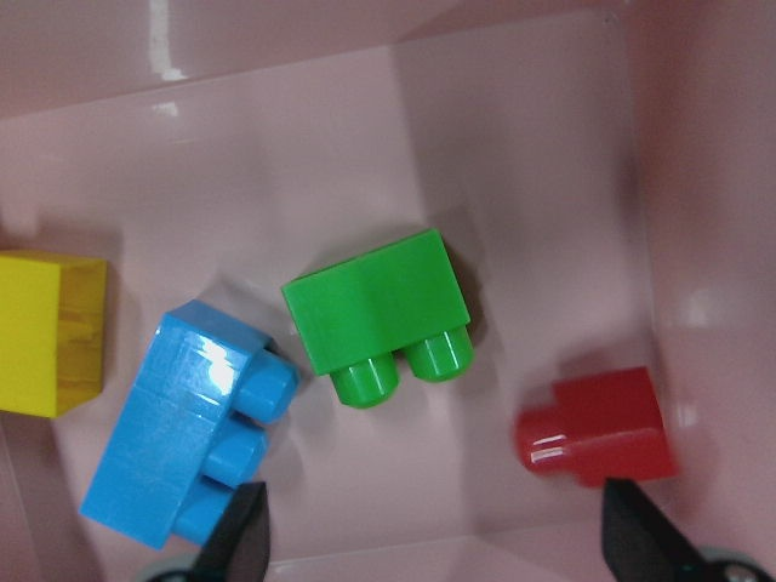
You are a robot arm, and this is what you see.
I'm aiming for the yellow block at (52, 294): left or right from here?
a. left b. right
a.
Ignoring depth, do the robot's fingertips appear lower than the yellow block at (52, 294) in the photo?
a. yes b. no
a.
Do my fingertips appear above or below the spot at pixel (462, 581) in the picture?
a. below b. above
b.
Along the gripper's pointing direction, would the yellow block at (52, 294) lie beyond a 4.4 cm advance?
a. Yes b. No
a.
